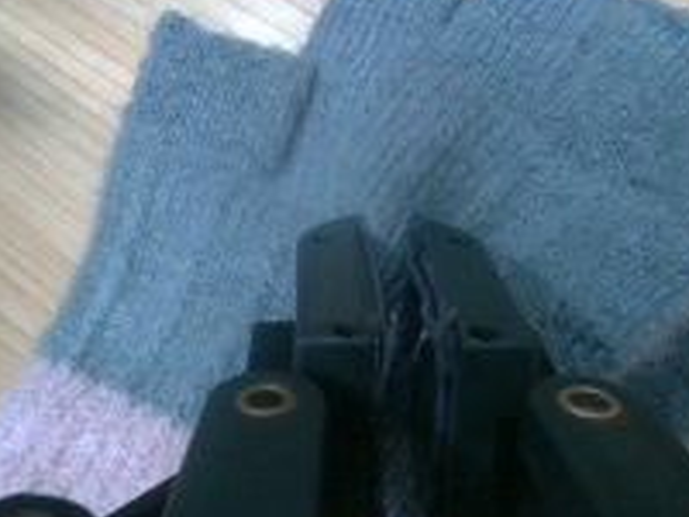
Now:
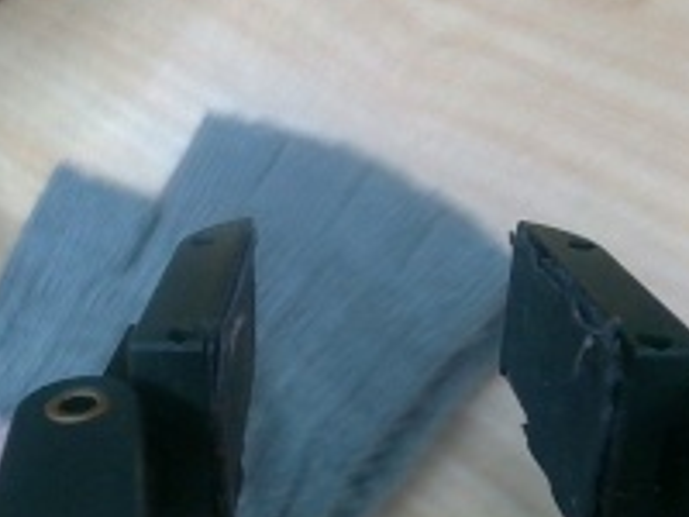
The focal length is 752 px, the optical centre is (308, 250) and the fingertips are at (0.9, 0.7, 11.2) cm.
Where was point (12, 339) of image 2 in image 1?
[135, 283]
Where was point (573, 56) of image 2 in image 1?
out of view
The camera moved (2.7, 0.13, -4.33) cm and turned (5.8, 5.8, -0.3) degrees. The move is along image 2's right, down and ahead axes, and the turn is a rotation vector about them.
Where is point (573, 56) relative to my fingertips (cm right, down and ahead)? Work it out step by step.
Same point in image 1: out of view, so can't triangulate
Depth by eye ≈ 22.2 cm
Right of the camera = (x - centre x) * depth / focal length = (573 - 308) * 22.2 / 752 = 7.8 cm
Down from the camera = (y - centre y) * depth / focal length = (56 - 250) * 22.2 / 752 = -5.7 cm
Offset = (right, down, depth) - fingertips = (7.8, -5.7, 22.2) - (0.9, 0.7, 11.2) = (6.9, -6.4, 11.0) cm
Between the fingers? no
